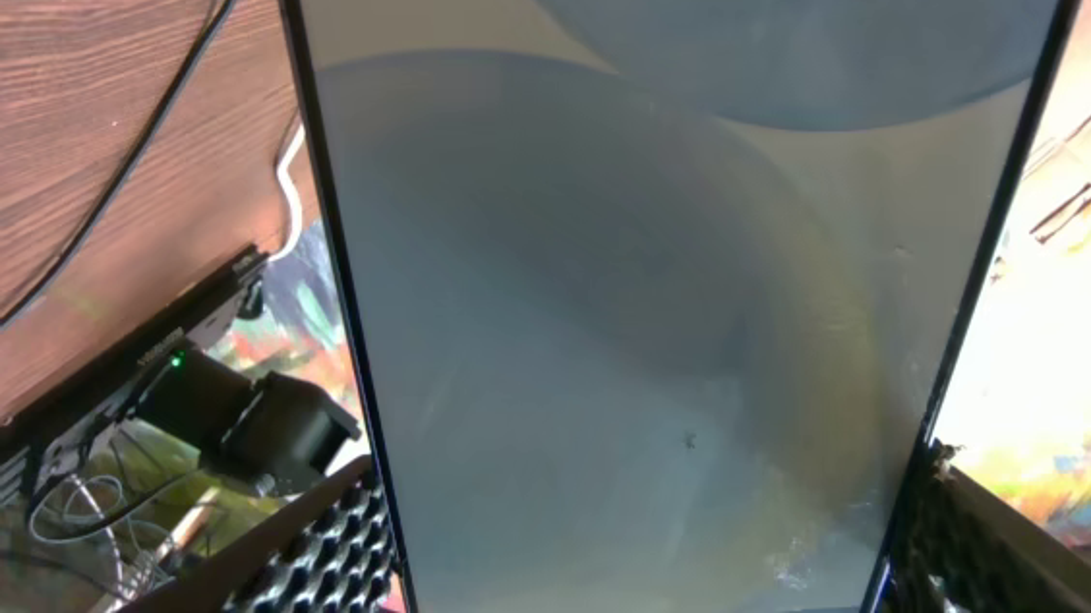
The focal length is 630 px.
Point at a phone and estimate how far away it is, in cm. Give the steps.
Pixel: (672, 120)
Edge pixels: (337, 264), (987, 264)
Size in the image = 987 - 337 = 650 px
Physical size ~ 7.4 cm
Depth = focal length * physical size / size in the image = 630 * 7.4 / 650 = 7.2 cm
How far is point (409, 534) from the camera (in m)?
0.088
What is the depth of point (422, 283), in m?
0.074
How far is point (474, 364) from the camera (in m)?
0.079
